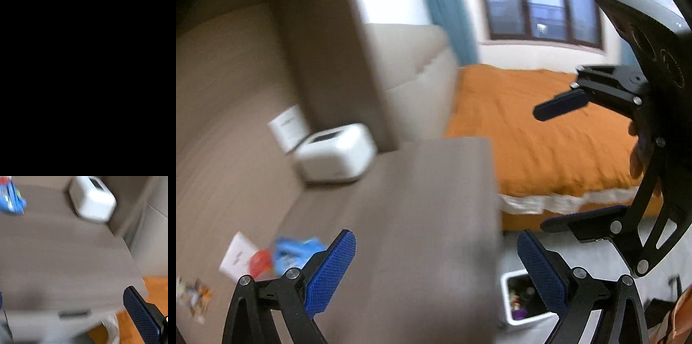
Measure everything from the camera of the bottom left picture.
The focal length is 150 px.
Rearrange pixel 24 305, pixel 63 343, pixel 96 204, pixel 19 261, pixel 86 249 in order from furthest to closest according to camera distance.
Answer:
pixel 63 343 → pixel 96 204 → pixel 86 249 → pixel 19 261 → pixel 24 305

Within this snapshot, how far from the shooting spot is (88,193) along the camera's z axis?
1.247 ft

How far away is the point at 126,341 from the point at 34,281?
1.681 feet

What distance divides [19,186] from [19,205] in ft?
0.590

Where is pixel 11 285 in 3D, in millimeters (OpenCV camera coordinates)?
(-122, 45, 232)

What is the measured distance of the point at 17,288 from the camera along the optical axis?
23.5 centimetres

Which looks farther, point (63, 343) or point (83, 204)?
point (63, 343)

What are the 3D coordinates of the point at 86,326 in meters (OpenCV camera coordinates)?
(0.015, 0.249, 0.524)

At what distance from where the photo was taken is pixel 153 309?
85 millimetres

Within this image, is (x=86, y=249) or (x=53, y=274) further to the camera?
(x=86, y=249)

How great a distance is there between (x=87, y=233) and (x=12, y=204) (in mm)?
209

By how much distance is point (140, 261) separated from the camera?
25.14 inches

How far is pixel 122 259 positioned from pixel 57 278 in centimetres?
18.9

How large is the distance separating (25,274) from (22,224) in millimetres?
140

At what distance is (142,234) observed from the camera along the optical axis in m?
0.549

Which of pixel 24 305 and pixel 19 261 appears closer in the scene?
pixel 24 305

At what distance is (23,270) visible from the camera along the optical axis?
259 millimetres

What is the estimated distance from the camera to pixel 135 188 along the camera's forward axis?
0.351 m

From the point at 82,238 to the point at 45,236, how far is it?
3.72 inches

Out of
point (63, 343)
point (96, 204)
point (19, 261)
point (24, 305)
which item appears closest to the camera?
point (24, 305)

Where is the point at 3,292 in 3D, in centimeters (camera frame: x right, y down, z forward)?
(-13.1, 5.7, 21.8)

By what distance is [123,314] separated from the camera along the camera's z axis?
0.623 m

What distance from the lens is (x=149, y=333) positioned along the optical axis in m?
0.077
